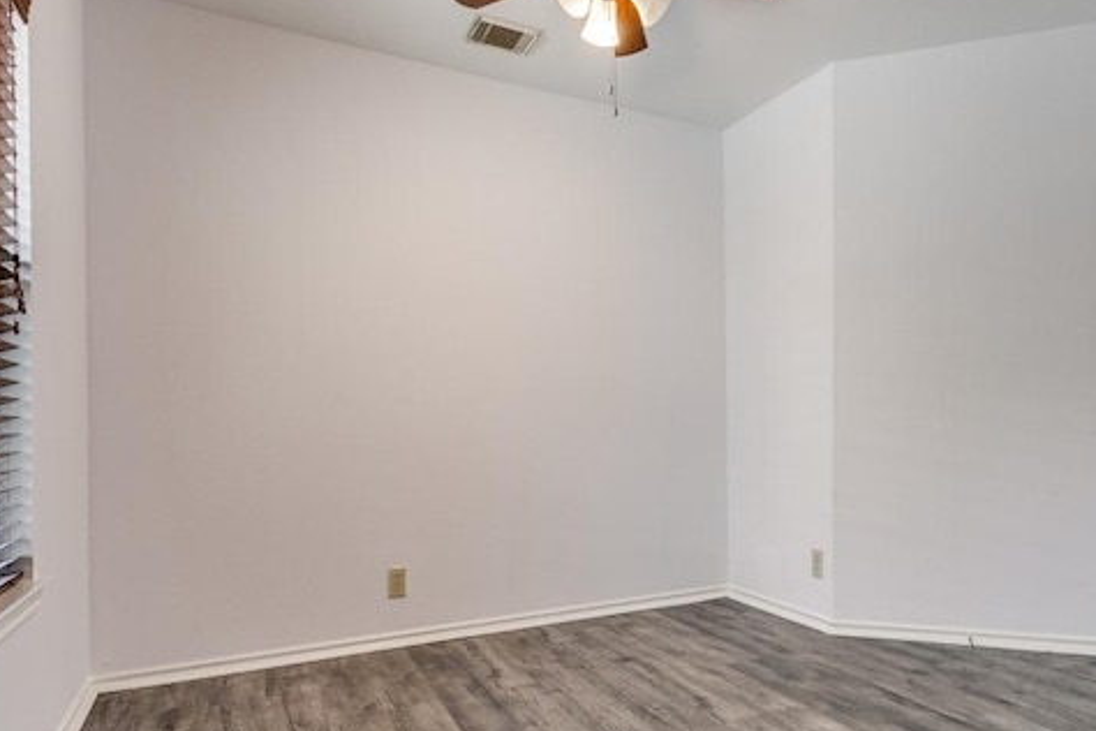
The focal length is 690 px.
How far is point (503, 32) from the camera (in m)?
2.898
